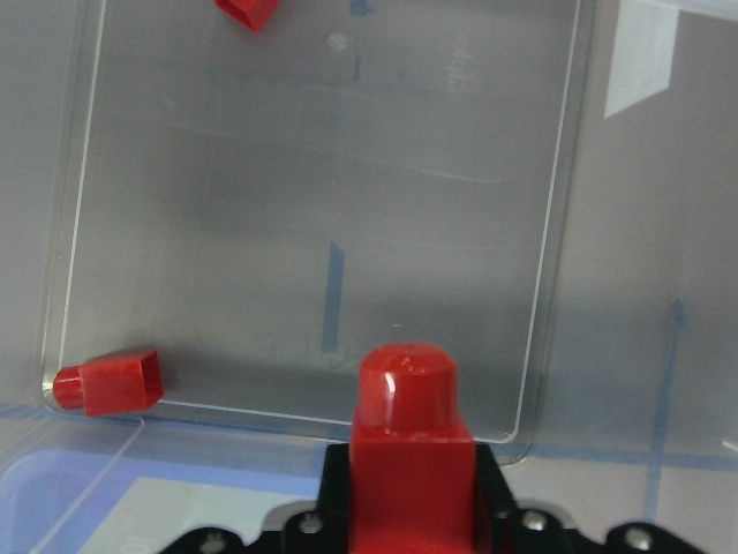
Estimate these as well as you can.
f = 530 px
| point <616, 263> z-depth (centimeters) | 36.6 |
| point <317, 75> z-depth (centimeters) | 34.7 |
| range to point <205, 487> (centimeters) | 35.5 |
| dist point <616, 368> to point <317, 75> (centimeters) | 28.3 |
